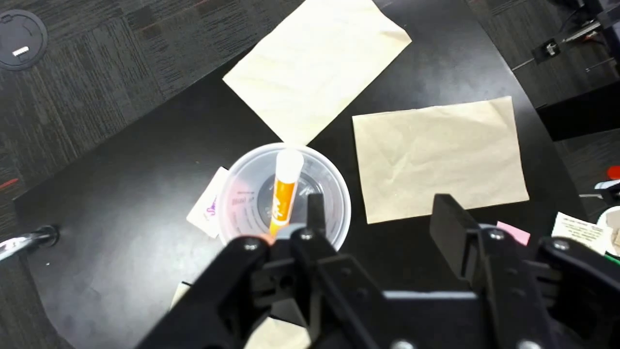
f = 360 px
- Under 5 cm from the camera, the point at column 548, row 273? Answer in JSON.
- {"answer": false}
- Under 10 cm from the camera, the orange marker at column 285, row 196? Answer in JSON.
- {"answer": false}
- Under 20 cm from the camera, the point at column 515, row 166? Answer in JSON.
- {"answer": false}
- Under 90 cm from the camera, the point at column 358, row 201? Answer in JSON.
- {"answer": true}
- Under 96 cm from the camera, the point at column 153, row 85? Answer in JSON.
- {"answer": false}
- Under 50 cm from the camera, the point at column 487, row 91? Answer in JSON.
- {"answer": true}
